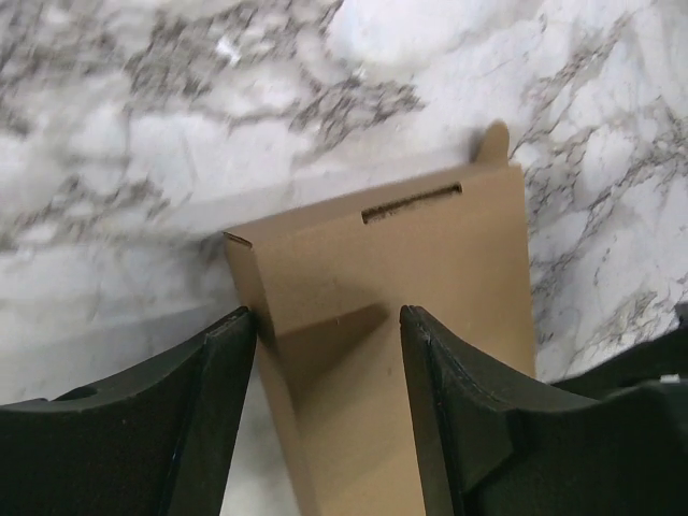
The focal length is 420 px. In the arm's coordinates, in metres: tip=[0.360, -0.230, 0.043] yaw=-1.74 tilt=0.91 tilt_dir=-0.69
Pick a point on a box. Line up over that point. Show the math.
Box: pixel (328, 271)
Where the gripper would land: (327, 316)
Gap right in the image ≈ -0.003 m
Gap up in the image ≈ 0.017 m
Image right, in the arm's axes = (cos(yaw), sin(yaw)) = (cos(-1.74), sin(-1.74)) = (-0.168, -0.986)
Image up, in the arm's axes = (-sin(yaw), cos(yaw)) = (0.986, -0.168)
Move = gap right × image right + gap up × image up = -0.003 × (-0.168, -0.986) + 0.017 × (0.986, -0.168) = (0.017, 0.000) m
Target = tip + move = (0.360, -0.230) + (0.017, 0.000) = (0.377, -0.230) m
Length of the move = √(0.017² + 0.000²) = 0.017 m
Lined up before moving (within 0.02 m)? 0.017 < 0.02, so yes
